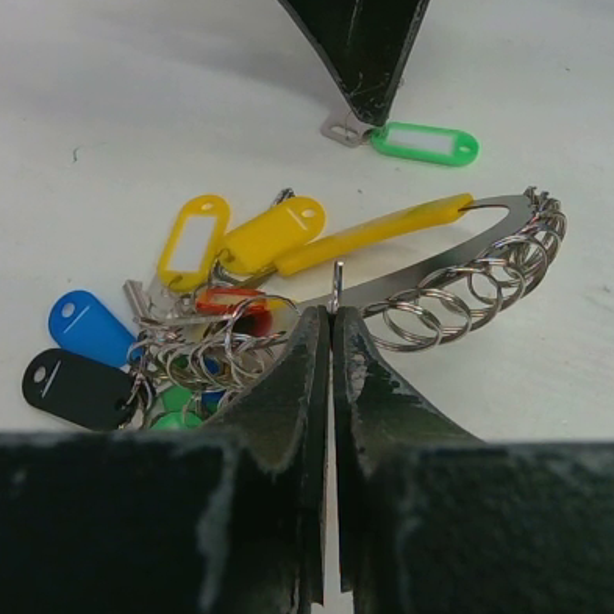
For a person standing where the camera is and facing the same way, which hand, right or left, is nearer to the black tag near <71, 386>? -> left
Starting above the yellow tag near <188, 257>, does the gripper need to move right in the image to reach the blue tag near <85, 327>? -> no
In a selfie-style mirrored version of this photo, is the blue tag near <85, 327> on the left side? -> no
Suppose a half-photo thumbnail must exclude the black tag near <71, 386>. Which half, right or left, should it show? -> right
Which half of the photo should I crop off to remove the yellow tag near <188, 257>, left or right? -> left
